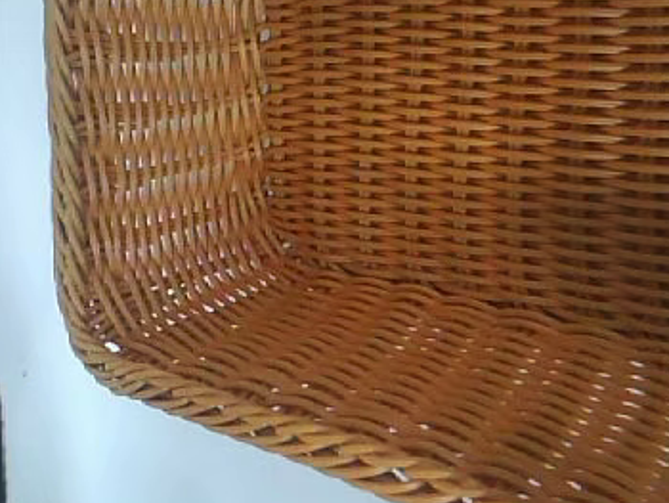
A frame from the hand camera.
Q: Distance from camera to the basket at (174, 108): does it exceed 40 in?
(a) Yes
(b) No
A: (b)
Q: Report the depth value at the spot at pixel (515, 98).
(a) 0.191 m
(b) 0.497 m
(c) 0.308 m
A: (c)
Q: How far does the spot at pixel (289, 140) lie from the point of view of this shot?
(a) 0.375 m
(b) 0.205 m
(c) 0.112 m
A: (a)
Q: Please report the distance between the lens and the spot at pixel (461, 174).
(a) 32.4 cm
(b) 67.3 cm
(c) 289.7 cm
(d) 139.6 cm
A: (a)
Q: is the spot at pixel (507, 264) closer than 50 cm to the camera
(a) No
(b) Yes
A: (b)
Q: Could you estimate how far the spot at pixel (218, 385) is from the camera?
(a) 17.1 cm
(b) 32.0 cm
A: (b)
